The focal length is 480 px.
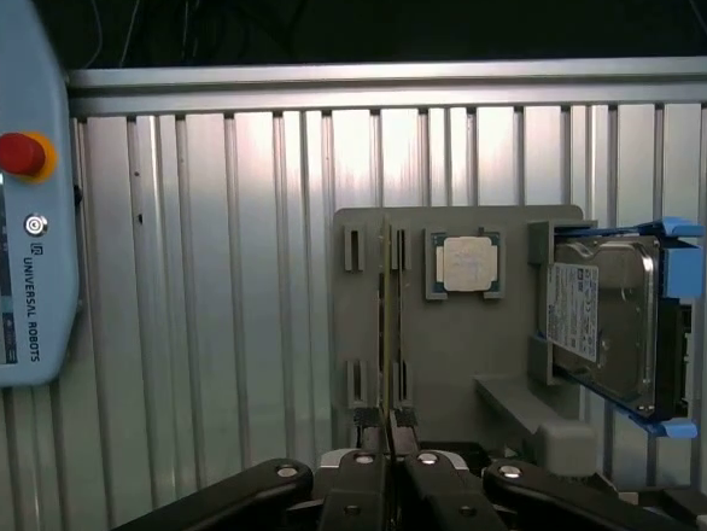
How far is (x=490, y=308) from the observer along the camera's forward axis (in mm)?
394

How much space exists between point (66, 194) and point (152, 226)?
0.07 m

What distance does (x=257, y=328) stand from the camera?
0.40 meters

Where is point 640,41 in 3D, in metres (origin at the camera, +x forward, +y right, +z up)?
(1.199, 0.720, 0.562)

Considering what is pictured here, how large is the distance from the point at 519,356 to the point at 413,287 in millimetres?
108

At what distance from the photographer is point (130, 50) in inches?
47.34

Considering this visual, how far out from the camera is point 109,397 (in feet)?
1.30

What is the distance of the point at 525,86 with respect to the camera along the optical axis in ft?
1.30

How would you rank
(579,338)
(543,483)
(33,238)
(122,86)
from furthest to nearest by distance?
1. (122,86)
2. (33,238)
3. (579,338)
4. (543,483)

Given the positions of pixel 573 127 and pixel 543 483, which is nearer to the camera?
pixel 543 483

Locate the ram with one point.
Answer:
[386,328]

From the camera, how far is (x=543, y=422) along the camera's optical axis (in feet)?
0.90

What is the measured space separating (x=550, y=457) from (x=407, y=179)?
0.23 metres

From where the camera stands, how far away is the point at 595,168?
40.0cm

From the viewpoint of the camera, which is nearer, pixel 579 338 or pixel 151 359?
pixel 579 338

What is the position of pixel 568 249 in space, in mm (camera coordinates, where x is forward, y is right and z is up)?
(339, 154, 12)

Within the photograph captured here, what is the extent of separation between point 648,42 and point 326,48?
31.82 inches

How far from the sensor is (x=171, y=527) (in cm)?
7.8
